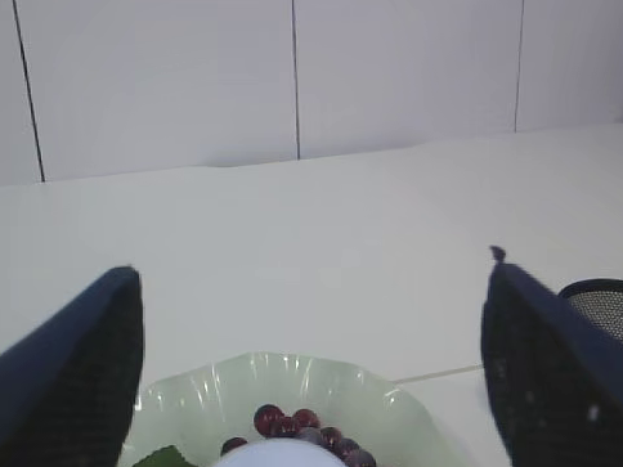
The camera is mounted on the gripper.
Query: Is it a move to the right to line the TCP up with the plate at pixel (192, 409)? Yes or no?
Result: no
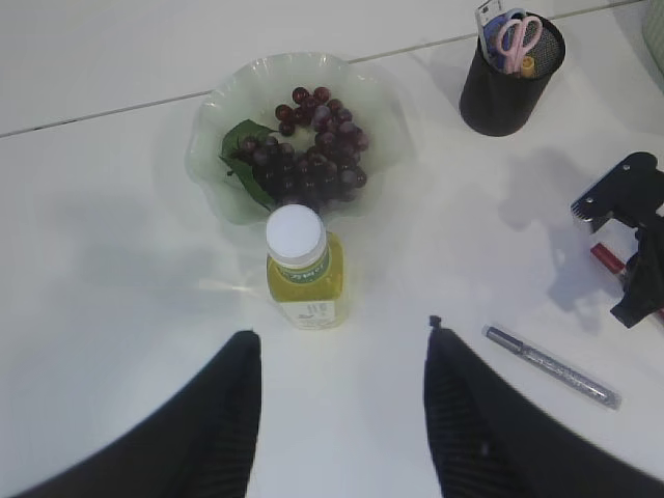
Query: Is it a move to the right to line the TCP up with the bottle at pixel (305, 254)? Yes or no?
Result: no
